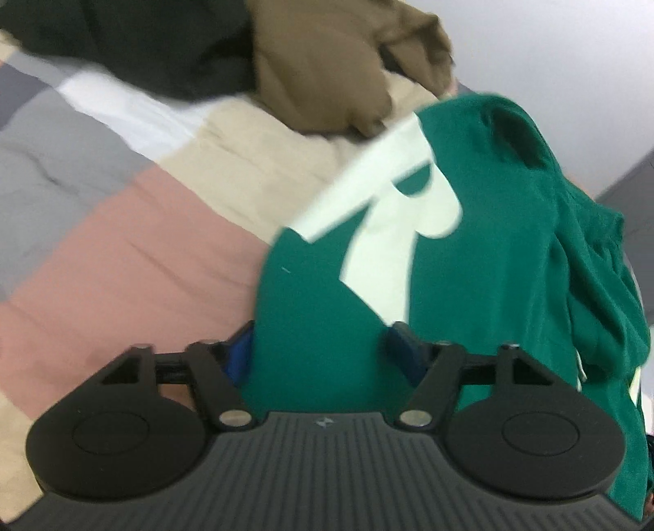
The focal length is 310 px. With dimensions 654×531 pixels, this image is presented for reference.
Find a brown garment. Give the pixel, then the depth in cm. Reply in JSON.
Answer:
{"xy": [322, 69], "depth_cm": 21.4}

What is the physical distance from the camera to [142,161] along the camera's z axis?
192mm

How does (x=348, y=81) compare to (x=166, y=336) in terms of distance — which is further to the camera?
(x=348, y=81)

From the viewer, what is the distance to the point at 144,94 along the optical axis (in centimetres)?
20.9

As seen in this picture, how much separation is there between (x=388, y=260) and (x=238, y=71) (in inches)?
8.19

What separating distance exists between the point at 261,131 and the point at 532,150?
33.7 cm

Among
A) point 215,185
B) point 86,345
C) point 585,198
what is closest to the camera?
point 86,345

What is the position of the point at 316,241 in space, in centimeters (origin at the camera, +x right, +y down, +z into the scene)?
(-0.5, -1.1, 17.4)

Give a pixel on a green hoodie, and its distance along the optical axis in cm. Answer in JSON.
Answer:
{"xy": [469, 286], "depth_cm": 22.4}

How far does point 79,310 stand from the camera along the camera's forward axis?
5.39 inches

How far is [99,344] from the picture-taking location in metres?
0.14

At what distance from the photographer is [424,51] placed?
1.305 feet

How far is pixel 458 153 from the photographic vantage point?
304mm

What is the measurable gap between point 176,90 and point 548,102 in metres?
1.61

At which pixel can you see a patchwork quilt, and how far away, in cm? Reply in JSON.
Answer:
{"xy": [102, 244], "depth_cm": 16.0}

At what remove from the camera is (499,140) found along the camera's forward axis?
0.33 meters

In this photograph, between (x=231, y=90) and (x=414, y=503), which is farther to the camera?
(x=231, y=90)

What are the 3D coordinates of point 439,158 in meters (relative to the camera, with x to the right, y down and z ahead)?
(0.116, -0.104, 0.286)

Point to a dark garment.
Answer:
(143, 41)

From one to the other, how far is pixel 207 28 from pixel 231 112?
8.2 cm

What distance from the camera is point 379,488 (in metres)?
0.04
